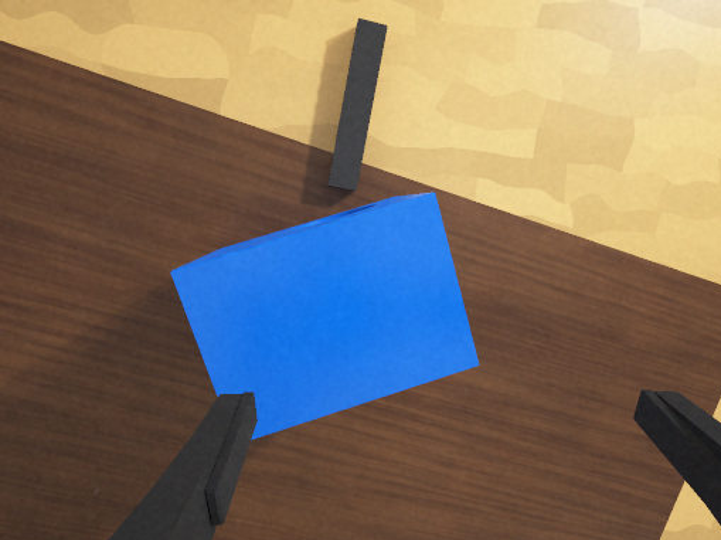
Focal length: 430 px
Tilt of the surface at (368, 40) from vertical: 90 degrees
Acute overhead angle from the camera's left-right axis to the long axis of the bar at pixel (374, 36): 79 degrees
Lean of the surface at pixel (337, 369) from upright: 90 degrees
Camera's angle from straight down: 10 degrees
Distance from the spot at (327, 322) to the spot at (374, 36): 12 cm
